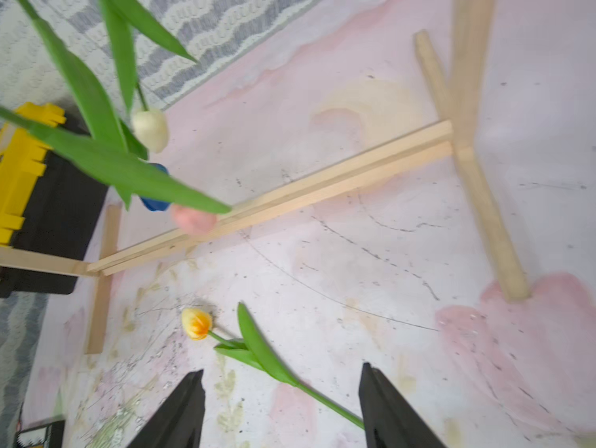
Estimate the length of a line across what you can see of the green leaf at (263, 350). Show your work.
Actual size ~ 9.1 cm
Edge pixels: (237, 313), (285, 382)
Apparent size = sqrt((285 - 237)**2 + (382 - 313)**2) = 84 px
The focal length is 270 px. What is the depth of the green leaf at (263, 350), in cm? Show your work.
Distance from the camera = focal length * actual size / apparent size = 270 * 9.1 / 84 = 29.2 cm
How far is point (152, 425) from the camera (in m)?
0.07
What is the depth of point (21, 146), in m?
0.49
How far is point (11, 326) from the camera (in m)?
0.60
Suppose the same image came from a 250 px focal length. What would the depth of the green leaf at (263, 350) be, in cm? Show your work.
Distance from the camera = focal length * actual size / apparent size = 250 * 9.1 / 84 = 27.1 cm
